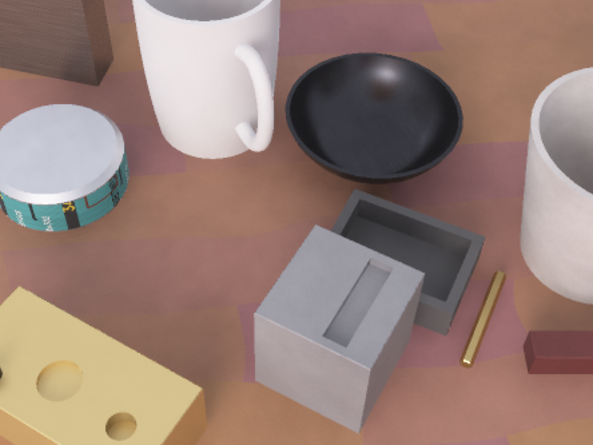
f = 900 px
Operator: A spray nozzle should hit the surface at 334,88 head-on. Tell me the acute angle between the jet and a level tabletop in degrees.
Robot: 42 deg
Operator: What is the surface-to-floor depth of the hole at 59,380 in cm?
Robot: 0.4 cm
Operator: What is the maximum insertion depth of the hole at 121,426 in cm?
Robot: 0.9 cm
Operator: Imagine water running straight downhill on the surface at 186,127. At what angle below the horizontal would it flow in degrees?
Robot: 85 deg
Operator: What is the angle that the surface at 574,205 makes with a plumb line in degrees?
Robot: 9 deg
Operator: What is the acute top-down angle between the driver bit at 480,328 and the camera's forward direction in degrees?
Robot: 23 deg
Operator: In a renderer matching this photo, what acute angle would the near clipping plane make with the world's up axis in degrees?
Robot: 51 deg
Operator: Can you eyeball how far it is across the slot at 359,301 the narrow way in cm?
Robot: 1.3 cm
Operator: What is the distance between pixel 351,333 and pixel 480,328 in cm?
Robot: 10.5 cm
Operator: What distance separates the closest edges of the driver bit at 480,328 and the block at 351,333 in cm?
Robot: 3.0 cm
